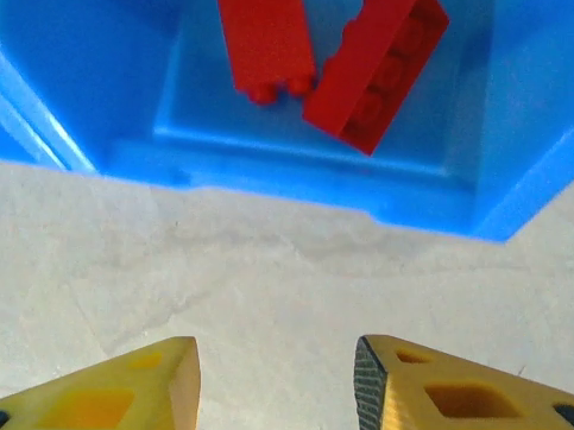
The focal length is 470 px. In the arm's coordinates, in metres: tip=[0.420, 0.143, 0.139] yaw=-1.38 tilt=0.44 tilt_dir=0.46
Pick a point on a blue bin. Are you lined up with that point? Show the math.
Blue bin: pixel (70, 8)
Where the gripper would land: (311, 252)
Offset right in the picture ≈ -0.065 m
Offset up in the picture ≈ 0.087 m
Picture right, in the arm's axes = (cos(yaw), sin(yaw)) = (cos(-1.38), sin(-1.38)) = (0.190, -0.982)
Picture up, in the arm's axes = (-sin(yaw), cos(yaw)) = (0.982, 0.190)
Move = offset right · picture right + offset up · picture up = -0.065 · (0.190, -0.982) + 0.087 · (0.982, 0.190) = (0.073, 0.080) m
Target = tip + move = (0.420, 0.143) + (0.073, 0.080) = (0.493, 0.223) m
Distance to move = √(0.073² + 0.080²) = 0.108 m
Lined up (within 0.02 m)? 0.108 ≥ 0.02, so no
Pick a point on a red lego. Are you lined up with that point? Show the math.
Red lego: pixel (388, 46)
Where the gripper would land: (311, 252)
Offset right in the picture ≈ 0.032 m
Offset up in the picture ≈ 0.082 m
Picture right, in the arm's axes = (cos(yaw), sin(yaw)) = (cos(-1.38), sin(-1.38)) = (0.190, -0.982)
Picture up, in the arm's axes = (-sin(yaw), cos(yaw)) = (0.982, 0.190)
Move = offset right · picture right + offset up · picture up = 0.032 · (0.190, -0.982) + 0.082 · (0.982, 0.190) = (0.087, -0.016) m
Target = tip + move = (0.420, 0.143) + (0.087, -0.016) = (0.507, 0.127) m
Distance to move = √(0.087² + (-0.016)²) = 0.088 m
Lined up (within 0.02 m)? 0.088 ≥ 0.02, so no
